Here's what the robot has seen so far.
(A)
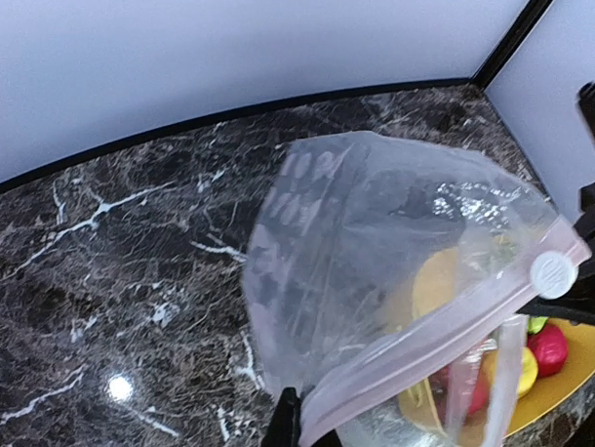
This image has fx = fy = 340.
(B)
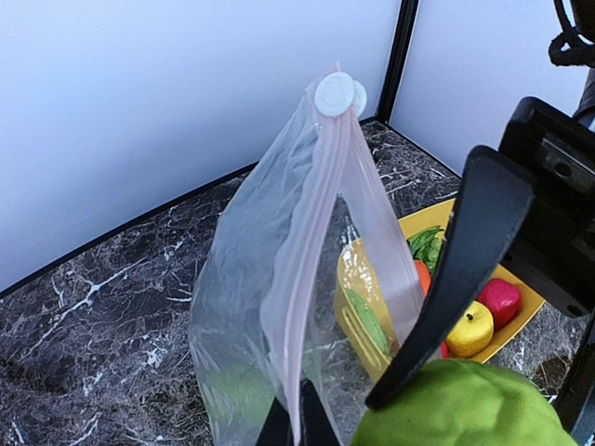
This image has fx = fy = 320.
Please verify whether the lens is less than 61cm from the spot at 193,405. Yes.
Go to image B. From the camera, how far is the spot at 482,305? In camera coordinates, the spot at 482,305 has a depth of 37.5cm.
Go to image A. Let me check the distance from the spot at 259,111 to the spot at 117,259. A straight line from the spot at 259,111 to the spot at 117,259 would be 29.8cm long.
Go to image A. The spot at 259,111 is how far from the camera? Looking through the camera, the spot at 259,111 is about 49.2cm away.
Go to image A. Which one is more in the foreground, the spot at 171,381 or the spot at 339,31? Between the spot at 171,381 and the spot at 339,31, the one that comes first in depth is the spot at 171,381.
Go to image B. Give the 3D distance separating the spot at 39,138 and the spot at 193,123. A string stretched from the spot at 39,138 to the spot at 193,123 would measure 26.2cm.
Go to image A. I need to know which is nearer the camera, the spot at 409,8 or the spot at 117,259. Of the two, the spot at 409,8 and the spot at 117,259, the one nearest the camera is the spot at 117,259.
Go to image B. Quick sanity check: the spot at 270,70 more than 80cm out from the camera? No.
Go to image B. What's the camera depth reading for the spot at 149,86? Judging by eye, the spot at 149,86 is 42.7cm from the camera.
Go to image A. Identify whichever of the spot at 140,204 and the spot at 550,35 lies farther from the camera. Out of the spot at 140,204 and the spot at 550,35, the one further from the camera is the spot at 550,35.
